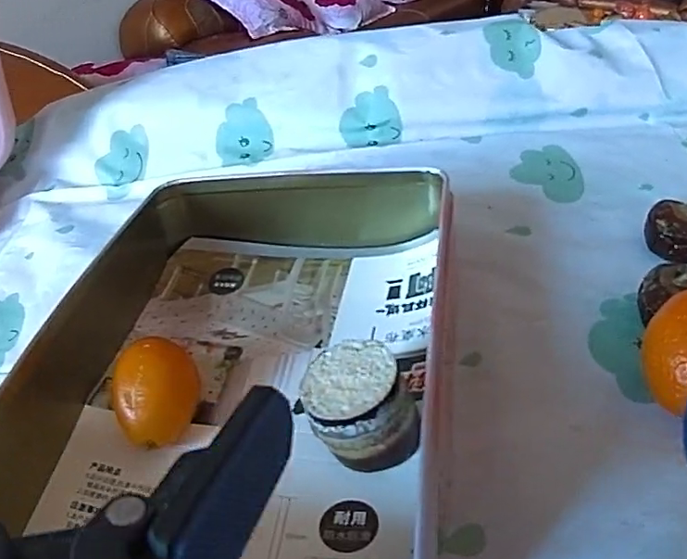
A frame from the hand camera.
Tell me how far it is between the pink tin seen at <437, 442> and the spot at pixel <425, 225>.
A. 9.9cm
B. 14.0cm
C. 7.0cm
B
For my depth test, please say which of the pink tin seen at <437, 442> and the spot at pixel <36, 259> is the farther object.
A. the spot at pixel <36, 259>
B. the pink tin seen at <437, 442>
A
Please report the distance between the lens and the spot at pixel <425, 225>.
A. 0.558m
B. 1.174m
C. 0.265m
C
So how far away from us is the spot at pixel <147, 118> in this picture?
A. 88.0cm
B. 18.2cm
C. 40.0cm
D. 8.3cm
C
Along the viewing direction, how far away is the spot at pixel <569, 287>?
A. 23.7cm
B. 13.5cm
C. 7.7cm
A
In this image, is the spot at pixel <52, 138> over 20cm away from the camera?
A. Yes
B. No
A
